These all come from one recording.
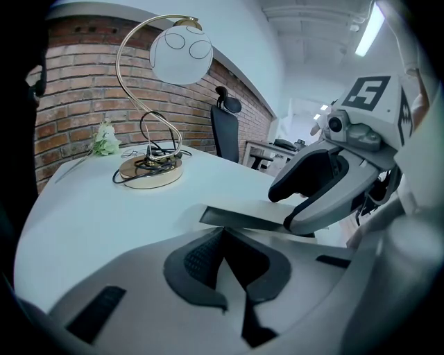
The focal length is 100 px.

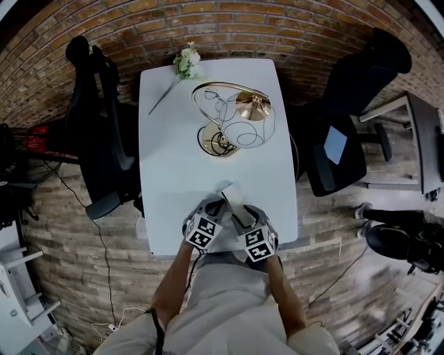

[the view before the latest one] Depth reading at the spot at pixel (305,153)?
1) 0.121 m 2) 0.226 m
1
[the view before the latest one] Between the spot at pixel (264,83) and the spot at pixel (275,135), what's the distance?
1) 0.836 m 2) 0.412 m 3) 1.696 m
3
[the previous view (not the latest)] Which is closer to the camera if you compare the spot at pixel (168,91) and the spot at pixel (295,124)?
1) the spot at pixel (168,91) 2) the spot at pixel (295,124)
1
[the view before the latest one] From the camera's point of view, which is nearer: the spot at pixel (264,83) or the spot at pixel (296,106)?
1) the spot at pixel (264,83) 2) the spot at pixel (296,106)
1
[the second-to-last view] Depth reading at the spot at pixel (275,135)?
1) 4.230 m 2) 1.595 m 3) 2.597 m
3
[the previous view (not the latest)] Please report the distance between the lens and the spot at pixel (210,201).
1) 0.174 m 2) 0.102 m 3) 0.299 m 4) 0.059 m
1
